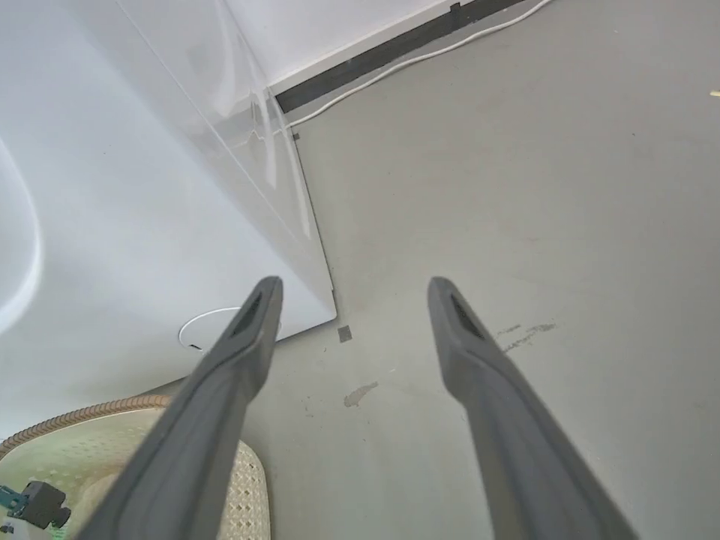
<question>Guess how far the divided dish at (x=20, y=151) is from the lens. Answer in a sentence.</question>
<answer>I can't spot any divided dish.</answer>
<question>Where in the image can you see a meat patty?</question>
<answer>I don't see any meat patty in this image.</answer>
